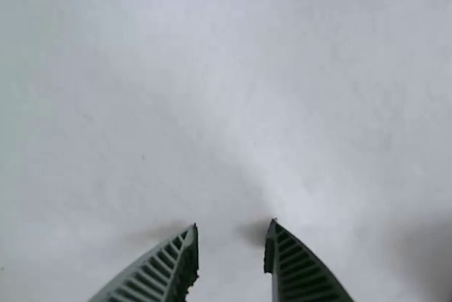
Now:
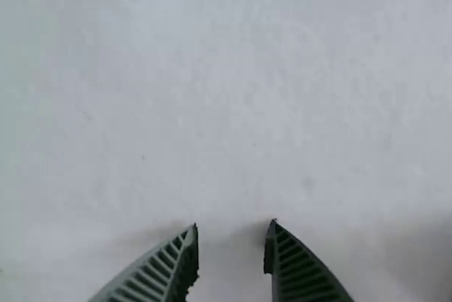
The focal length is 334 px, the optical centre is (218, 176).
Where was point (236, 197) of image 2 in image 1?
[236, 196]
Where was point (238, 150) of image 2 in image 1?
[237, 149]
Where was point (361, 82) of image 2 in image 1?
[361, 80]
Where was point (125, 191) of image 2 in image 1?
[125, 190]
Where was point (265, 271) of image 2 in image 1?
[265, 271]
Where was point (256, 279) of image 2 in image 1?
[255, 278]
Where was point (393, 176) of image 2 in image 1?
[394, 175]
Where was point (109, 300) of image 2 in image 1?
on the gripper
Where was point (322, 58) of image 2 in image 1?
[322, 56]
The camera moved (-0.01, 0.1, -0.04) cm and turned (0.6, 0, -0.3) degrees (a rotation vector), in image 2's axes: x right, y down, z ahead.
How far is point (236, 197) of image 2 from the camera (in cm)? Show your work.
In image 1: (236, 196)
Lens distortion: small
With the camera's turn undone = (236, 196) rotated by (-0.6, 0, 0.3) degrees = (236, 200)
Shift in y = 200 - 197 = 3 px, too small to triangulate
Estimated depth ~ 12.4 cm
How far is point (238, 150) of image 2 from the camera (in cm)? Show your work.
In image 1: (237, 149)
Lens distortion: small
With the camera's turn undone = (237, 149) rotated by (-0.6, 0, 0.3) degrees = (237, 153)
Shift in y = 153 - 150 = 3 px, too small to triangulate
Estimated depth ~ 12.1 cm
